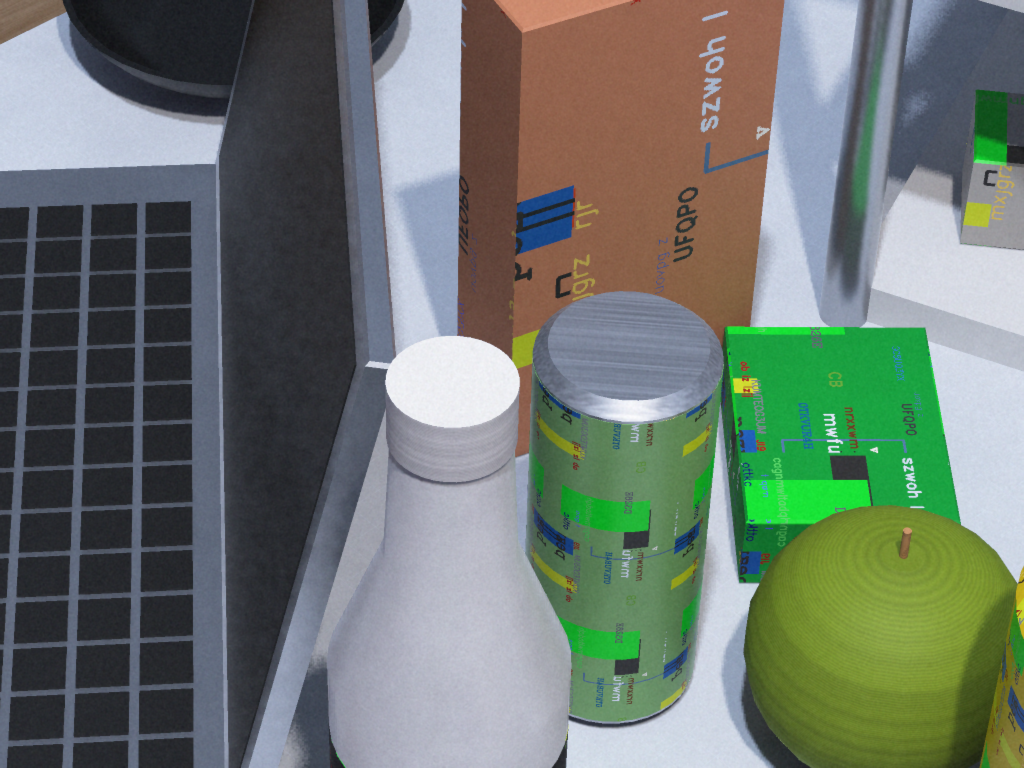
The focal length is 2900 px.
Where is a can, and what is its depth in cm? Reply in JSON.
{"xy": [623, 493], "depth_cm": 80.5}
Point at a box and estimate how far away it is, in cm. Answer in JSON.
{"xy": [827, 430], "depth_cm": 93.2}
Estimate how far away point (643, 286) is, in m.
0.936
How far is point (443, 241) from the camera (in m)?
1.040
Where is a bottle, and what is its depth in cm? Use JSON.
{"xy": [450, 587], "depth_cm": 67.2}
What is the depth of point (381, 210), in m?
0.747
